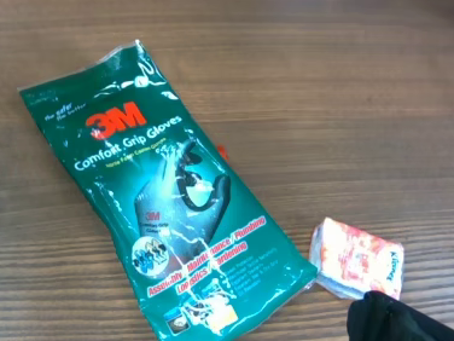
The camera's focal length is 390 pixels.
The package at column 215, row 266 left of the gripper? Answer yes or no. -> No
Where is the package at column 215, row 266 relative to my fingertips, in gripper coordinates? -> Right 3.5 centimeters; down 13.3 centimeters; forward 17.8 centimeters
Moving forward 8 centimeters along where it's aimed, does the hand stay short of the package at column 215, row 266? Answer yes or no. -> Yes
